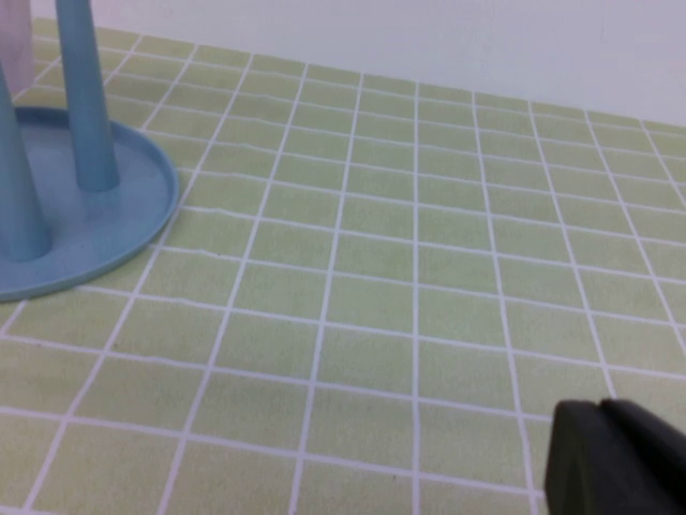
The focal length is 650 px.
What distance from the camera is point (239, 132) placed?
47.1 cm

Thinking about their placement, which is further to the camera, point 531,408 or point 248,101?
point 248,101

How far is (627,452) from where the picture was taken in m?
0.094

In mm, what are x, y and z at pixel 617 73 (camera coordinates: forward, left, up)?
(553, -239, 163)

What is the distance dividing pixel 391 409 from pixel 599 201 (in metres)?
0.255

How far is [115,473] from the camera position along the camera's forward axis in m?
0.256

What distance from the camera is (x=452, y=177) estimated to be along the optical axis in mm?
461

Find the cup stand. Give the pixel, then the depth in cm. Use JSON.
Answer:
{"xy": [91, 204], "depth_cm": 38.0}

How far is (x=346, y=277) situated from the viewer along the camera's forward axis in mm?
363

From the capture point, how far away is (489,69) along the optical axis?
0.563m

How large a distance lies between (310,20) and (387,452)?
402 mm

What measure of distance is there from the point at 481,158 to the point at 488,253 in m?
0.117

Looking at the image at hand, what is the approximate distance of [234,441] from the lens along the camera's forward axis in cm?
27.4

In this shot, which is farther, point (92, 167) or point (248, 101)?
point (248, 101)

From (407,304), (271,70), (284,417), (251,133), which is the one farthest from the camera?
(271,70)

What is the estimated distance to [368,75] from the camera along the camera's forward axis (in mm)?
573

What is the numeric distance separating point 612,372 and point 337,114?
286 mm

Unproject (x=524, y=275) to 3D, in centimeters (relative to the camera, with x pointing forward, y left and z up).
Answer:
(38.5, -11.2, -0.5)
